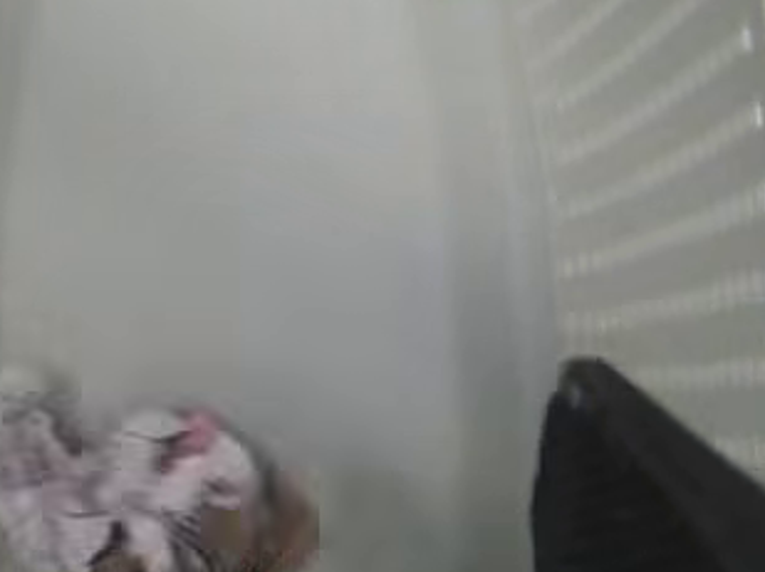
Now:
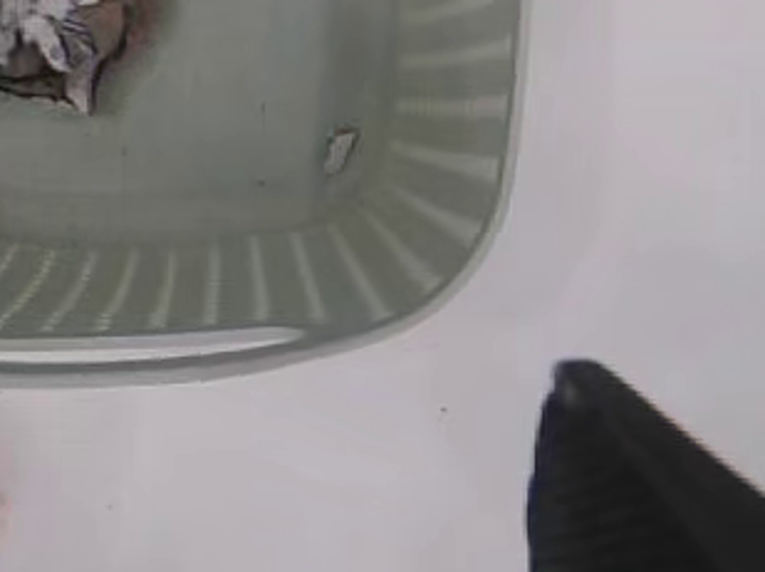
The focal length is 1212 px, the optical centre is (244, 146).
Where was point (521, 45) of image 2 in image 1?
out of view
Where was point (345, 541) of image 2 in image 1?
out of view
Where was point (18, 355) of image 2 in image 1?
out of view
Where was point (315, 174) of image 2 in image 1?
out of view
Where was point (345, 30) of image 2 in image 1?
[492, 501]
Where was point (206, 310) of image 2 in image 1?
out of view
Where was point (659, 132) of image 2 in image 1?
out of view
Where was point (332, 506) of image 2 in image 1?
out of view
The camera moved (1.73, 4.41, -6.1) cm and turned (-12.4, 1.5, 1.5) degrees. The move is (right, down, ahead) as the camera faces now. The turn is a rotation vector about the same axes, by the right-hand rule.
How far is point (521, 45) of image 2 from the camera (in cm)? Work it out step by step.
Match in image 1: out of view, so can't triangulate
Estimated depth ≈ 21.7 cm
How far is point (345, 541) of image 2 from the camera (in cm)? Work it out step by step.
Match in image 1: out of view, so can't triangulate
Estimated depth ≈ 30.7 cm
